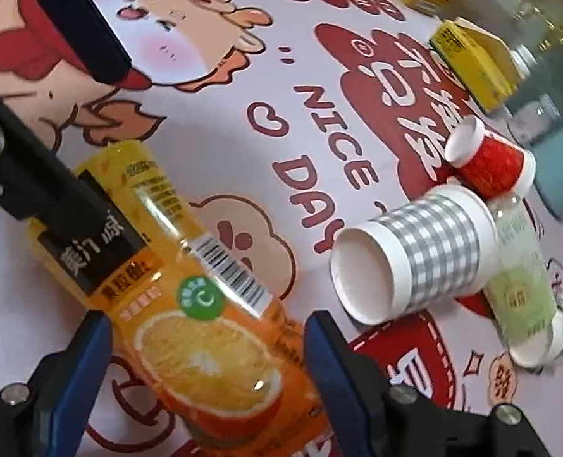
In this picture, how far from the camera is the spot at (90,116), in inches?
Around 7.4 in
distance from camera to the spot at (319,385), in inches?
Around 4.1 in
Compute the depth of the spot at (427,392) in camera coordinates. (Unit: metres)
Around 0.227 m
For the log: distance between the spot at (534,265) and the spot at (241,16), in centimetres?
Around 31.1 cm
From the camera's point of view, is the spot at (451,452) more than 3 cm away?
Yep
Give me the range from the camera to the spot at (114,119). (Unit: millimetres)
Around 195 mm
